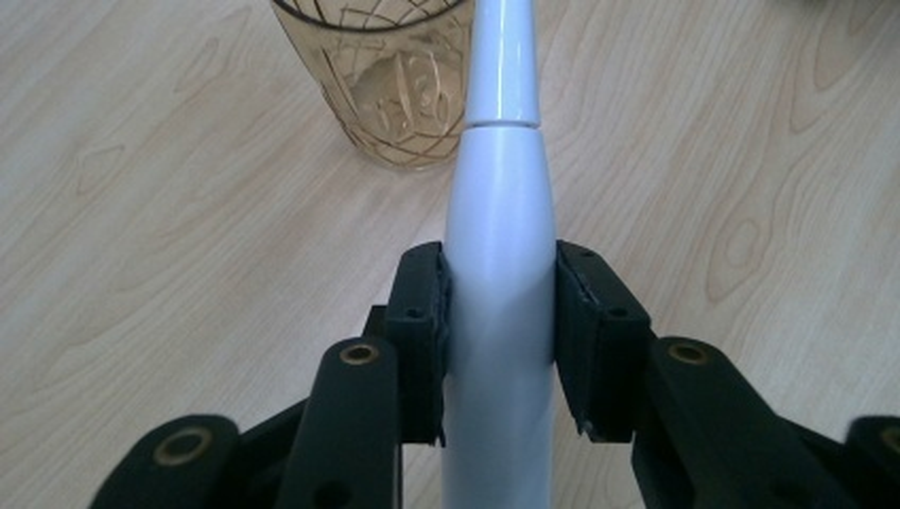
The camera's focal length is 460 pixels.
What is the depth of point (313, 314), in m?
0.209
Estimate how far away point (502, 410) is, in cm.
9.3
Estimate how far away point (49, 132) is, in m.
0.233
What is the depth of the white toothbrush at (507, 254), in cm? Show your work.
Real size ≈ 2.3 cm
Edges: (444, 254), (554, 255)
Size in pixels = sqrt((554 - 444)^2 + (255 - 254)^2) = 110 px
Distance from the camera = focal length * real size / size in pixels = 460 * 2.3 / 110 = 9.6 cm
